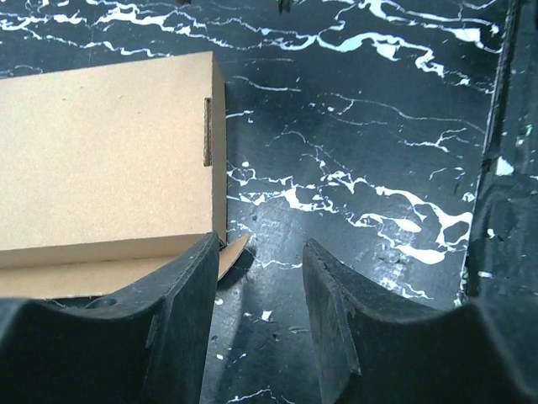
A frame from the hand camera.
Estimate the left/right move needed to align the gripper with the cardboard near x=113, y=149. I need it in centimetres. Format: JSON Count right as positive.
Answer:
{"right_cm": -9}
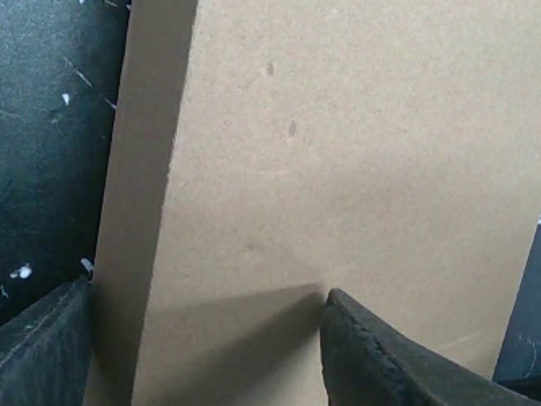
Estimate the left/right move needed to align the gripper with the cardboard near x=369, y=2. I need it in centimetres. Format: JSON Use signs: + is right.
Answer:
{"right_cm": 3}
